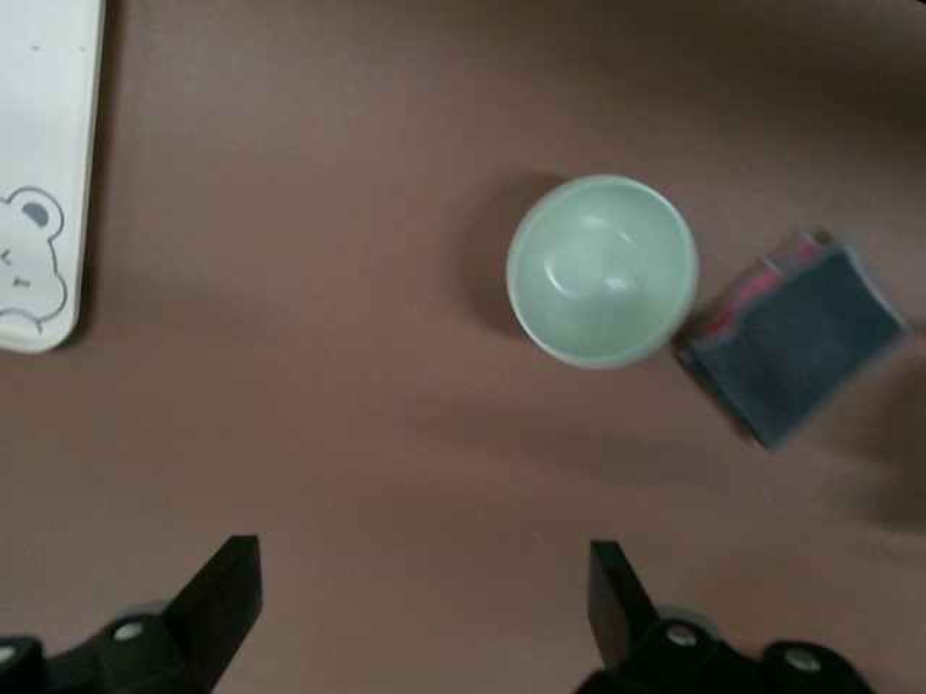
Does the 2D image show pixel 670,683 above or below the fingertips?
Pixel 670,683 appears below the fingertips in the 2D image.
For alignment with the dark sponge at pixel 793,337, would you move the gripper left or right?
It's right for the dark sponge at pixel 793,337.
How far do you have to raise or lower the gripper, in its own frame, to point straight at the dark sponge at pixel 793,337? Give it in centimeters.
Move the gripper 3.9 centimeters up.
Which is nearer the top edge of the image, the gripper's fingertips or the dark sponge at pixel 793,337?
The dark sponge at pixel 793,337 is nearer the top of the image than the gripper's fingertips.
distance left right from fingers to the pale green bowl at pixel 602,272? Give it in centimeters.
Best guess: 11.0 centimeters to the right.
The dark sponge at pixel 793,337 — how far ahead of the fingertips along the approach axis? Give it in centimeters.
About 25.5 centimeters.
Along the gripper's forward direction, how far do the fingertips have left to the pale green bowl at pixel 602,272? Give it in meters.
Something like 0.247 meters.
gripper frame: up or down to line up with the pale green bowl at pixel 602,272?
Shift up.
